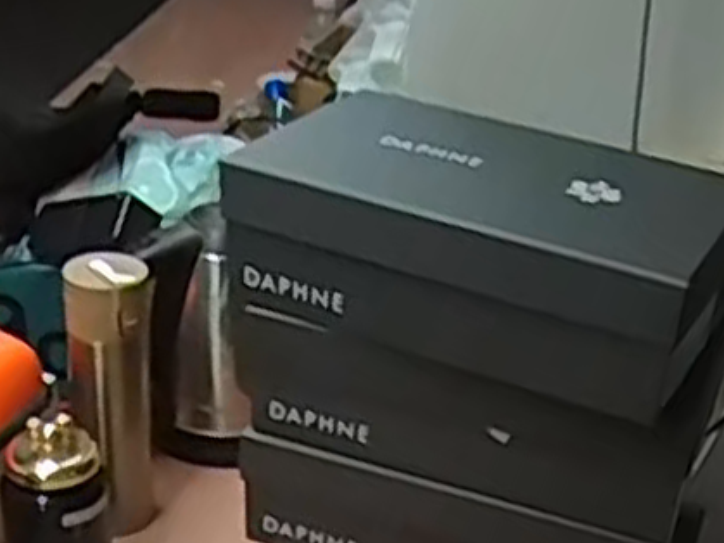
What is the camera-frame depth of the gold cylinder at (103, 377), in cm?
96.5
